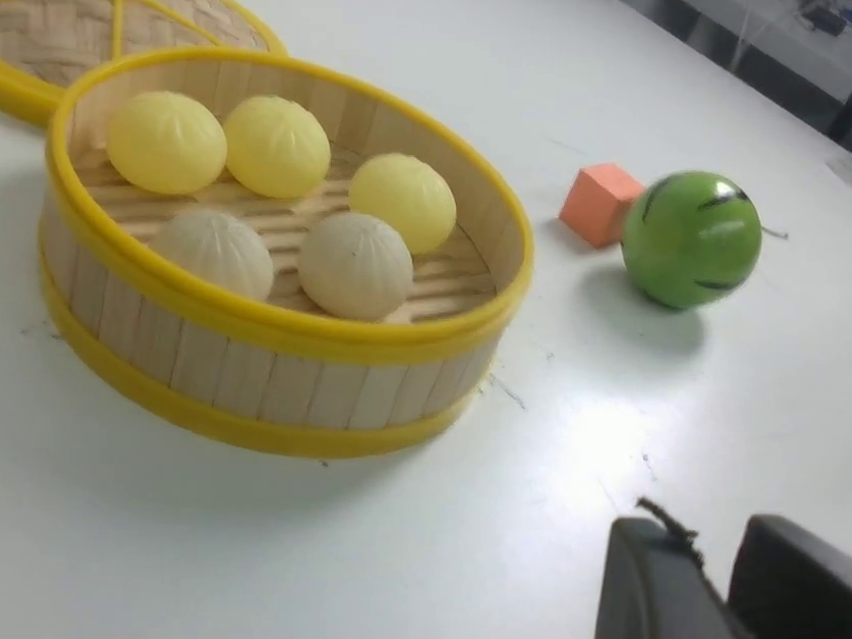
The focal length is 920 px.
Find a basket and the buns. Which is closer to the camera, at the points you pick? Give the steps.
Basket: at (262, 383), depth ~ 35.4 cm
Buns: at (277, 148), depth ~ 44.6 cm
Comparison: 35.4 < 44.6
Closer: basket
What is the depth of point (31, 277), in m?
0.407
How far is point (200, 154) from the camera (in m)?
0.420
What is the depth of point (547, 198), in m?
0.622
